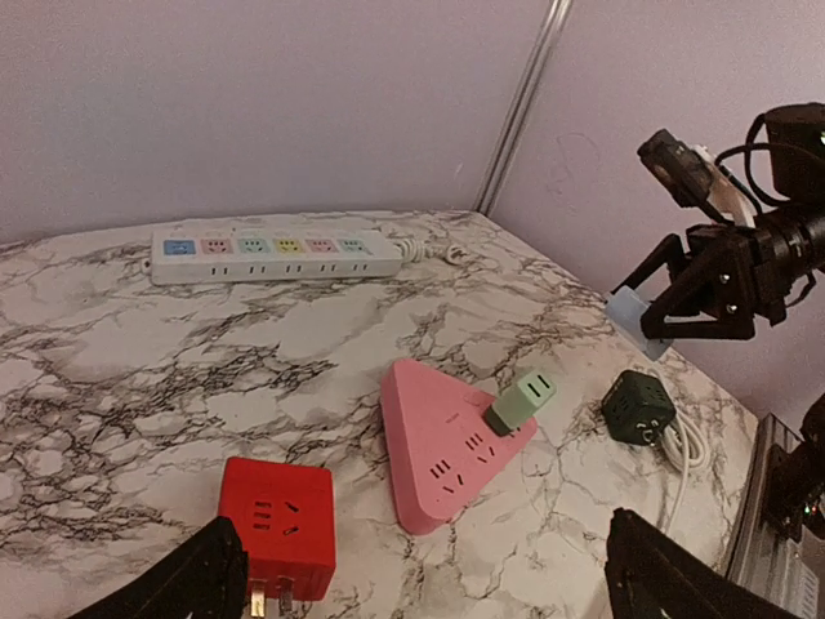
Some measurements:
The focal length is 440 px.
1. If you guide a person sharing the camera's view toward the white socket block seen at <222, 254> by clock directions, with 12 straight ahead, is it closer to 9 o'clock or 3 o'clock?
9 o'clock.
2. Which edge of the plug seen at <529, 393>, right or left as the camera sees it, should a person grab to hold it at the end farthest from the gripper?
Right.
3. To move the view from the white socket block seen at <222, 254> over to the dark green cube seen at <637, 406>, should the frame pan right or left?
Right.
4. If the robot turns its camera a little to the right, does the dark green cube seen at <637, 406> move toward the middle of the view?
Yes.
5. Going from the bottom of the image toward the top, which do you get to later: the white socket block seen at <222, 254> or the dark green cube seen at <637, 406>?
The white socket block.
